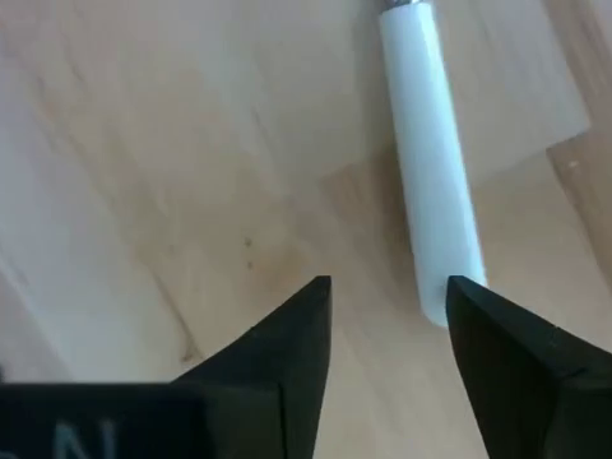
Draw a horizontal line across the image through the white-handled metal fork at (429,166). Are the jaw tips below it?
yes
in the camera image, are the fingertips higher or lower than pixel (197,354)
higher
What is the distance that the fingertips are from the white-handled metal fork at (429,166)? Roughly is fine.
approx. 4 cm
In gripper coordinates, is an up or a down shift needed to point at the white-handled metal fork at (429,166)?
up
